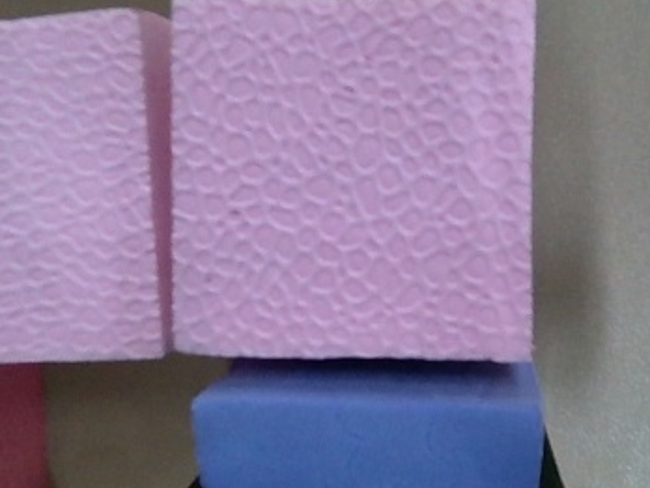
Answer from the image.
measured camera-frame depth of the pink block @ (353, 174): 118 mm
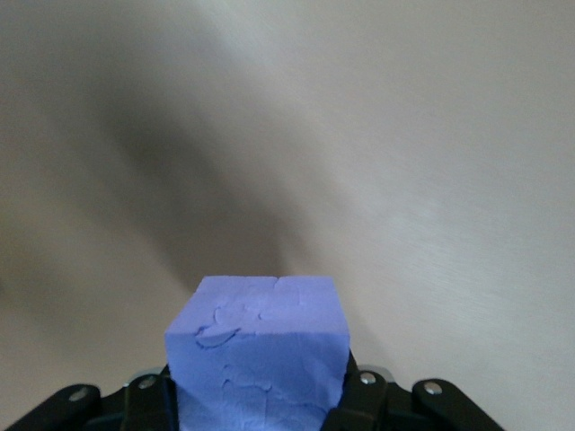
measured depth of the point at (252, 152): 233 mm
